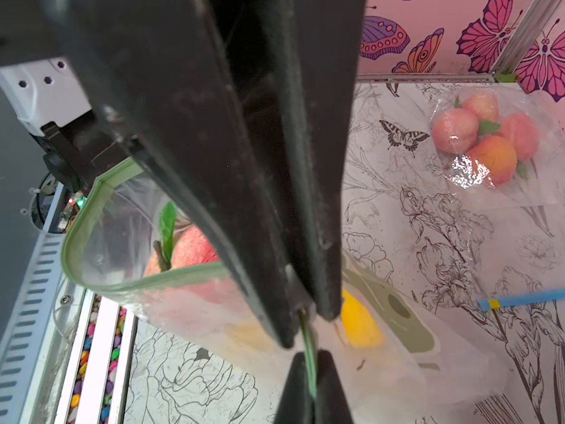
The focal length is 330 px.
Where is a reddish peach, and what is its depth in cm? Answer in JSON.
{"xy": [519, 130], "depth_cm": 51.7}
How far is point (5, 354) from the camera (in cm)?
33.6
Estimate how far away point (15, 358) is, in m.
0.335
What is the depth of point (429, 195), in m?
0.509
